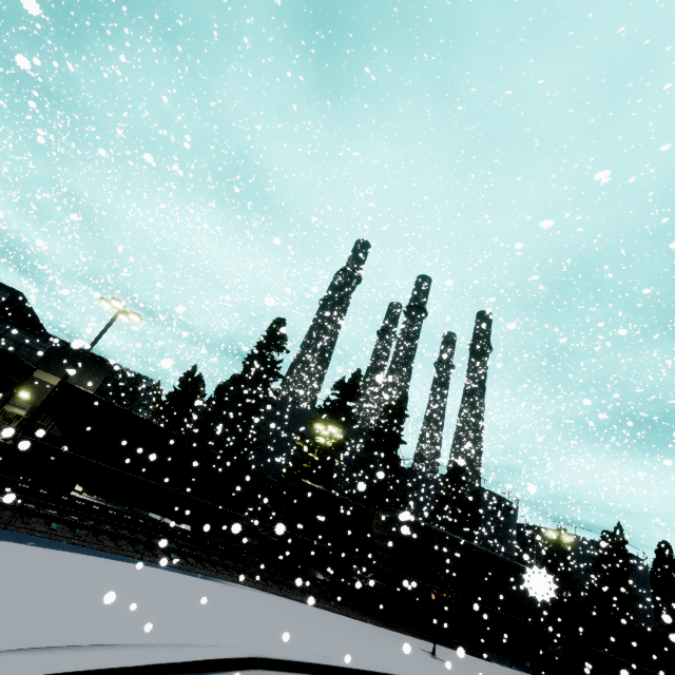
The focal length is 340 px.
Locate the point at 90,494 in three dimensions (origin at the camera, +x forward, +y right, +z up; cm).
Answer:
(2062, -1511, -957)

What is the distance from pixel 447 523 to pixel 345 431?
14.2 meters

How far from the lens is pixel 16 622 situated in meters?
4.73

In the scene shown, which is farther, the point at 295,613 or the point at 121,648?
the point at 295,613

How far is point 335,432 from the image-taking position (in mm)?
27656

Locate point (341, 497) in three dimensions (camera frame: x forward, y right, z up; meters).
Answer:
(21.88, 0.24, -10.36)

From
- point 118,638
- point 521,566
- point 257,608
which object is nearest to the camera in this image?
point 118,638

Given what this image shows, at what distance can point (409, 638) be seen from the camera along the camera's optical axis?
14.9m

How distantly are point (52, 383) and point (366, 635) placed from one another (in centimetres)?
2300

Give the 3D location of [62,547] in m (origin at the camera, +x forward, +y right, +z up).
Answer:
(10.51, -8.55, -6.55)

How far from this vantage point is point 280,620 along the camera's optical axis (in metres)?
9.94

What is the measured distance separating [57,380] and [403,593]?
24378 mm

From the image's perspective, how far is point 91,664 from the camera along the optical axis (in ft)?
14.4

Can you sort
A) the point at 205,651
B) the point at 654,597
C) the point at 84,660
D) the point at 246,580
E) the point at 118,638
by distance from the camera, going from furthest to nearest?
the point at 654,597 > the point at 246,580 > the point at 205,651 > the point at 118,638 > the point at 84,660

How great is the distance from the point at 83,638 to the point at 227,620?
13.6ft

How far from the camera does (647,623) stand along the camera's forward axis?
135 ft

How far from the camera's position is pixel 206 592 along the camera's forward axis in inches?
389

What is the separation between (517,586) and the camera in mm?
20062

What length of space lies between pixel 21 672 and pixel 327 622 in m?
10.9

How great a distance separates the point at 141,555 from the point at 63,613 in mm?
6844

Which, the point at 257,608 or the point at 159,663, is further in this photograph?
the point at 257,608

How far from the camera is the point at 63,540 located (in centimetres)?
1001
